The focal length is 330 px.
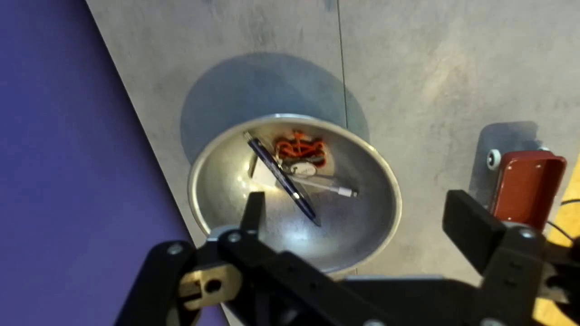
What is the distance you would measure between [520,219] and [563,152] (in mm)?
78

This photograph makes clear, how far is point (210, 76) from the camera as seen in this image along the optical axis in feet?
1.07

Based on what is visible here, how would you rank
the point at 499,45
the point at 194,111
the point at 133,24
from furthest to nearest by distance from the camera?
the point at 194,111, the point at 133,24, the point at 499,45

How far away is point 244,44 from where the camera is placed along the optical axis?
30.7cm

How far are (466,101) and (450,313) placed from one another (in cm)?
27.4

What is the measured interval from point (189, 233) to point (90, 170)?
18.7 cm

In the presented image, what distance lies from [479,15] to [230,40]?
21.2cm

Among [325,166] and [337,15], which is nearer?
[337,15]

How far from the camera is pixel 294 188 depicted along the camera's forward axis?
35.7 centimetres

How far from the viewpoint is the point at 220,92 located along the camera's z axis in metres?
0.34

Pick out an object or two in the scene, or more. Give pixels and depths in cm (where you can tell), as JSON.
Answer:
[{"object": "white cable", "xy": [338, 189]}, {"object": "pen", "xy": [283, 178], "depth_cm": 34.6}, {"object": "bowl", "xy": [358, 232], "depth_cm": 35.4}, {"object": "oval white tag", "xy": [303, 169], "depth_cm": 36.0}]

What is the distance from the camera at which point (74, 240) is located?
308 mm

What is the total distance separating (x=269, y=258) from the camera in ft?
0.32

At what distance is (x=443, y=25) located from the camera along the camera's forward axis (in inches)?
10.88

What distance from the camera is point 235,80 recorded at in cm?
32.6

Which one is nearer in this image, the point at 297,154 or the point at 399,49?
the point at 399,49

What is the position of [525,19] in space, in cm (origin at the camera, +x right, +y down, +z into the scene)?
(18.7, -11.6, 26.6)

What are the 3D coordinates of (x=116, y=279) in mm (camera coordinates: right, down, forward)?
(-189, 125, 360)
